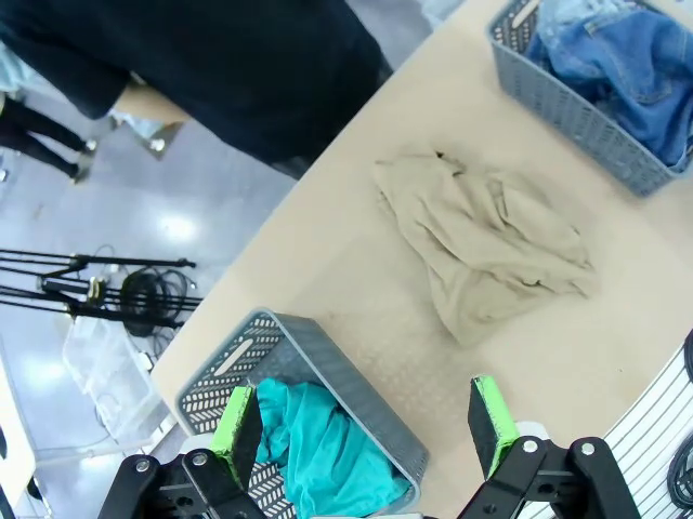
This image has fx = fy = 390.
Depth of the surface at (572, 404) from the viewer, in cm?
43.5
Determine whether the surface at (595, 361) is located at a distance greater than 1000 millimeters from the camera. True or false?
false
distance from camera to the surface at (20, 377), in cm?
246.8
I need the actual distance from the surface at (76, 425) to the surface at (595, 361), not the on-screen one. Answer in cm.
288.5
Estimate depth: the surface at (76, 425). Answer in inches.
81.7
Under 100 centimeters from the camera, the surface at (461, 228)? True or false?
true
